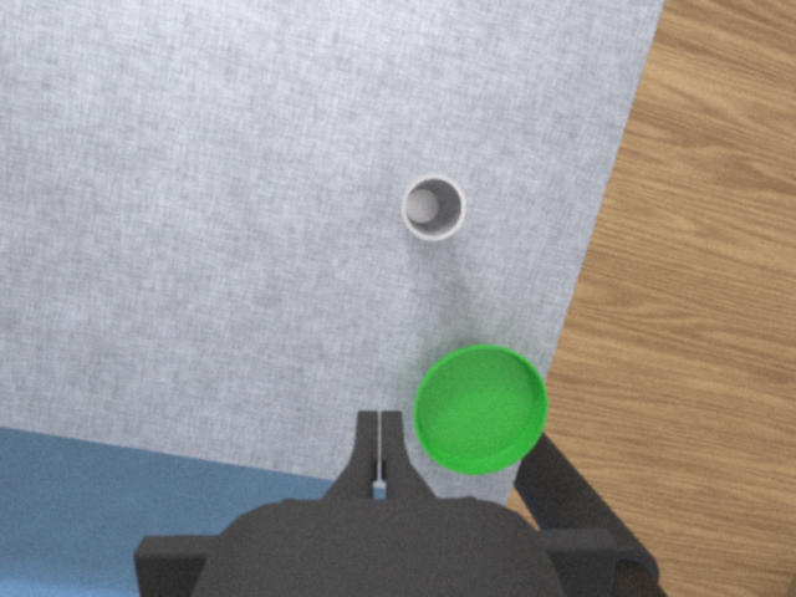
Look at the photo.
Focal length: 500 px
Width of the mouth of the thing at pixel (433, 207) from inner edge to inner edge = 4.5 centimeters
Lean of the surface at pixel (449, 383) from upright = 90 deg
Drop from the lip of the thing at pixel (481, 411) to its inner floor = 1.7 centimeters
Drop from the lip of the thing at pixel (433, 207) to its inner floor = 5.5 centimeters
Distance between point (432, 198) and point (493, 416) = 22.2 centimeters
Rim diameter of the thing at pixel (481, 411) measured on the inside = 12.6 centimeters
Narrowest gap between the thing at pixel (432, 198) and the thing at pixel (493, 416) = 11.2 centimeters
